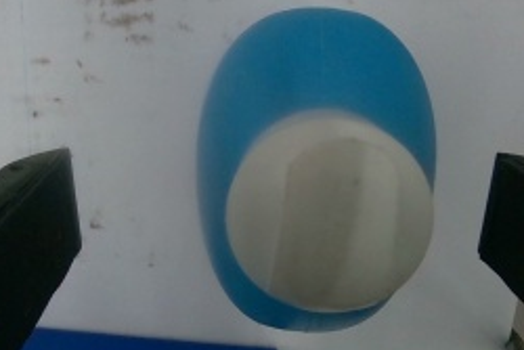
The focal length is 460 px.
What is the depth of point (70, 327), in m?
0.292
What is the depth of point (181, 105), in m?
0.256
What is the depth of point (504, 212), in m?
0.091
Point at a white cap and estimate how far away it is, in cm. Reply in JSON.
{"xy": [328, 206], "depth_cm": 6.6}
